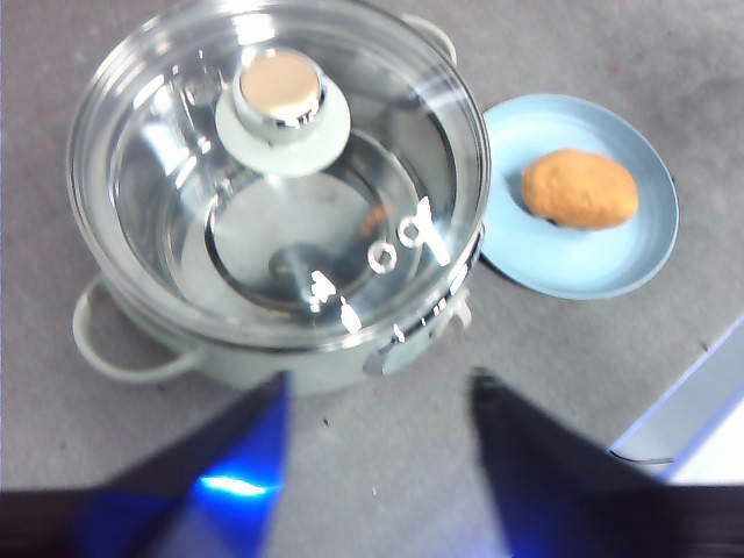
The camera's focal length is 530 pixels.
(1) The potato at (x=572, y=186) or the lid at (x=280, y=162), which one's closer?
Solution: the lid
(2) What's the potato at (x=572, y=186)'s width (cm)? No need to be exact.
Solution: 6 cm
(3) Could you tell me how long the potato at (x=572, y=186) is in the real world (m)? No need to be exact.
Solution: 0.09 m
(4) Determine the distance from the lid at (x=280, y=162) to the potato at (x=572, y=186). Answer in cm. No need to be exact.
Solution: 26 cm
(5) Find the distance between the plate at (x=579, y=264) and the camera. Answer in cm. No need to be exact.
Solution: 46 cm
